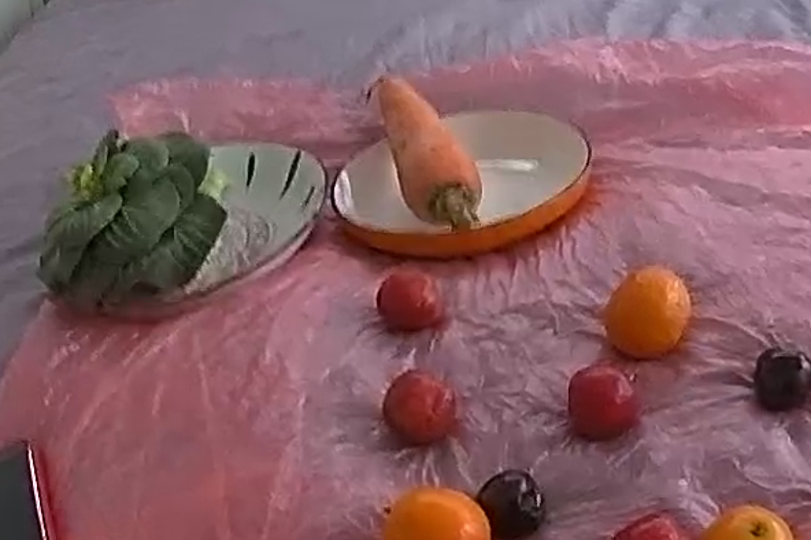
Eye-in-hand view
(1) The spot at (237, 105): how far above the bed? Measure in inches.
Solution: 1.0 in
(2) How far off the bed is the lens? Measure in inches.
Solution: 10.4 in
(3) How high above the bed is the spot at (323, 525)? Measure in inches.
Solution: 0.0 in
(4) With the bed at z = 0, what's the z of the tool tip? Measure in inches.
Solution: 6.2 in
